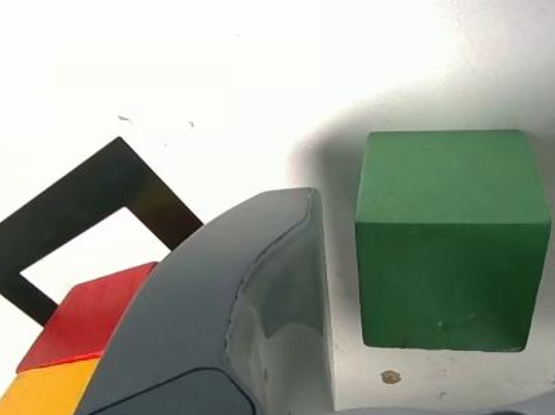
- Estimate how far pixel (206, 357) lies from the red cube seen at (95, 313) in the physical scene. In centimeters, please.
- 11.6 centimetres
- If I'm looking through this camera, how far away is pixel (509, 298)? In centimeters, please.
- 11.5 centimetres
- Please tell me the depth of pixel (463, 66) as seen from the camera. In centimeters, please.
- 13.1 centimetres
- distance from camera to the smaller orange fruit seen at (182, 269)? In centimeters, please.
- no smaller orange fruit in view
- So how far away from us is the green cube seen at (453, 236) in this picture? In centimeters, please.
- 11.0 centimetres
